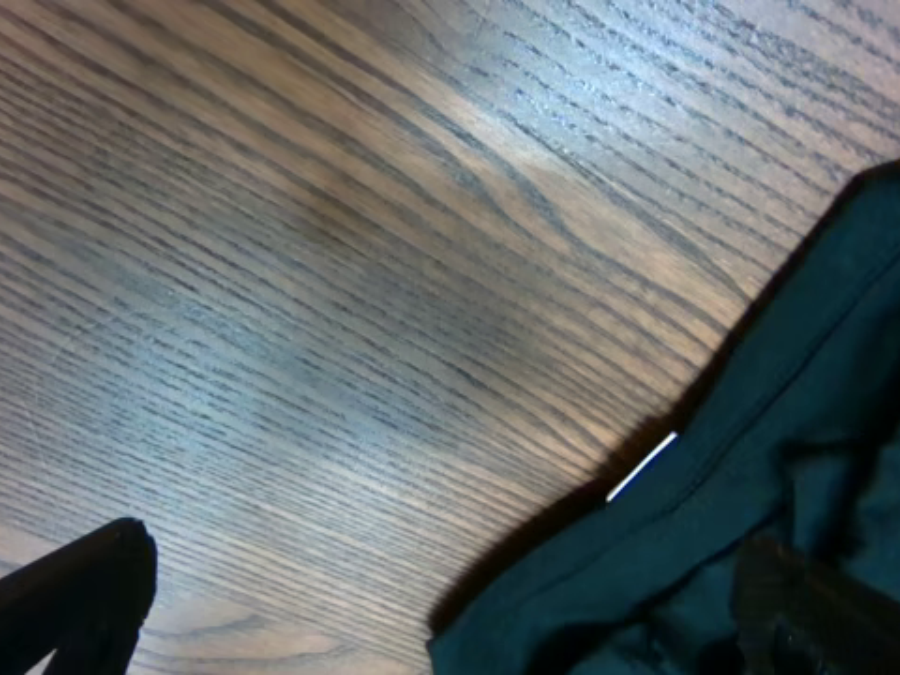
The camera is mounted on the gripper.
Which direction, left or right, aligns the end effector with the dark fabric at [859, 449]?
right

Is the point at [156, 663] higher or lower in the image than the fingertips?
lower

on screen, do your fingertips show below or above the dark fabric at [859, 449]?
below

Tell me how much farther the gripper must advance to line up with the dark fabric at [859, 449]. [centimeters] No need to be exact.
~6 centimeters

